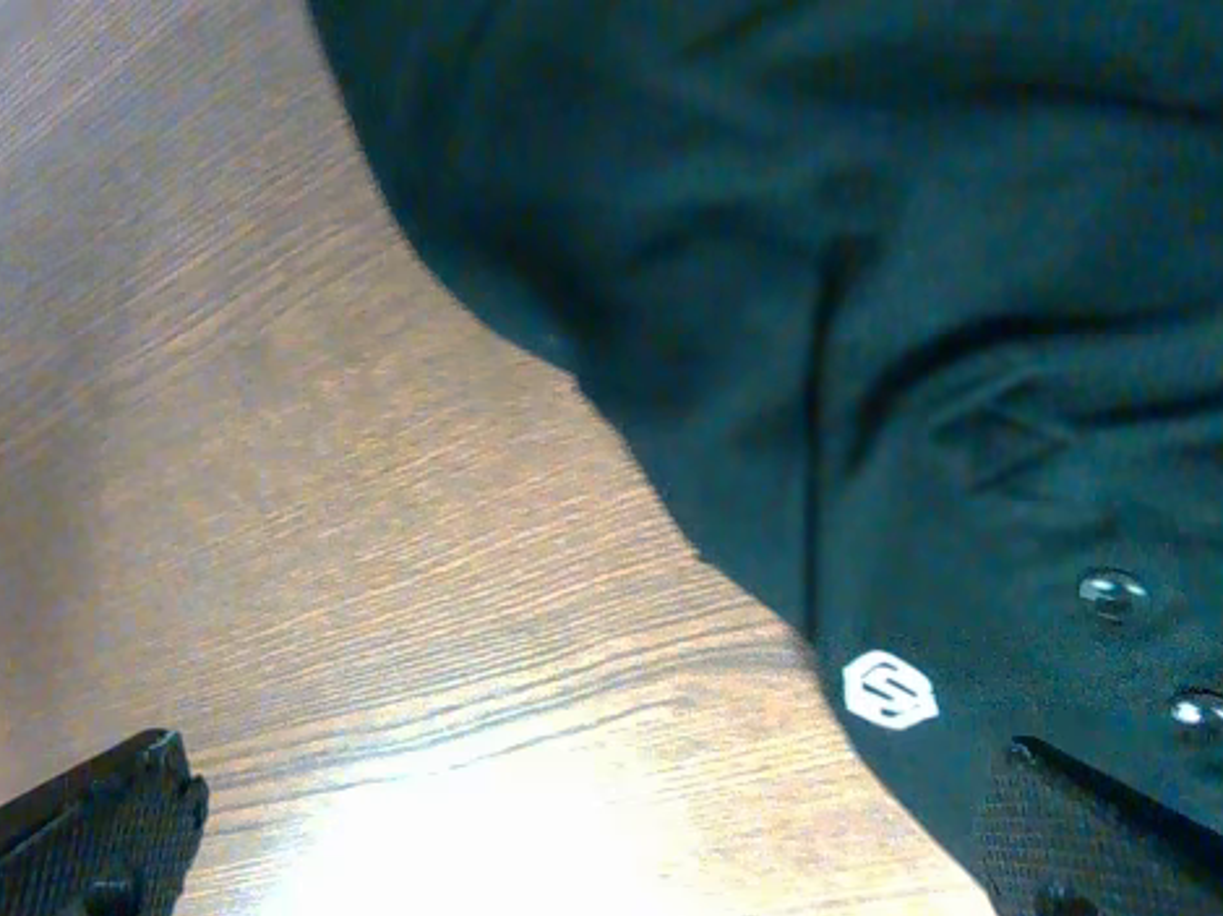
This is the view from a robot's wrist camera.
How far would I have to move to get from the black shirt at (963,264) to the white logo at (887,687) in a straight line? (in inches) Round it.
4 in

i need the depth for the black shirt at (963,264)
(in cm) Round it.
20 cm

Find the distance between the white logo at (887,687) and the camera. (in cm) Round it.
22 cm

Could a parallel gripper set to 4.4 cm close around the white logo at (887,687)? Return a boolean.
true

